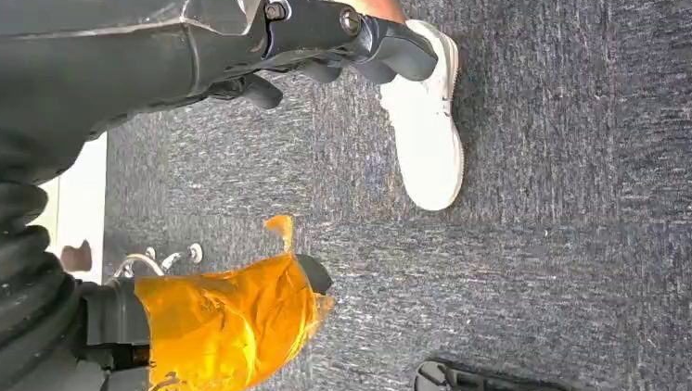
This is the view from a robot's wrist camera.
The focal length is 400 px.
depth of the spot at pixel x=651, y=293 510 mm
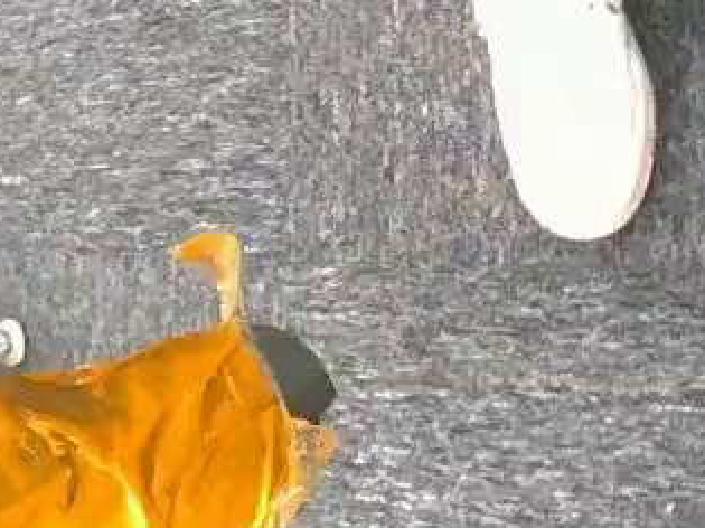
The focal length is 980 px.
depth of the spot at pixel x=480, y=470 727 mm
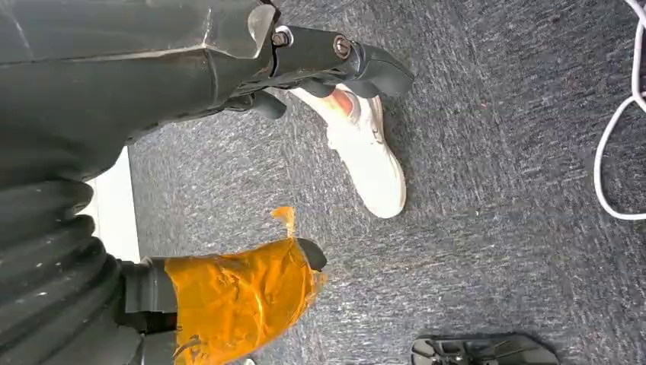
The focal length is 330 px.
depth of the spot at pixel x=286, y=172 891 mm
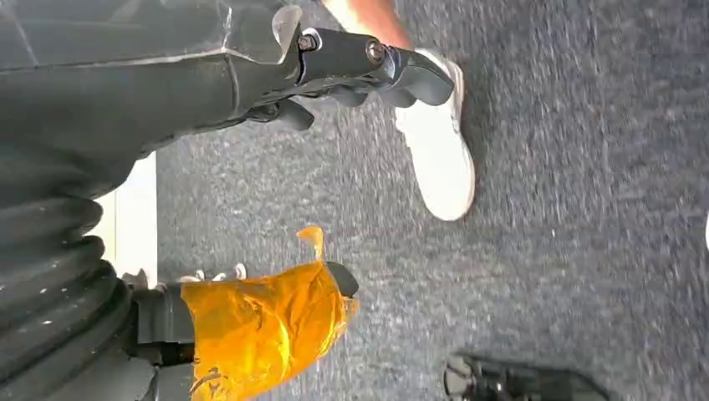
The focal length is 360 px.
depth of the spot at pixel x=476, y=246 632 mm
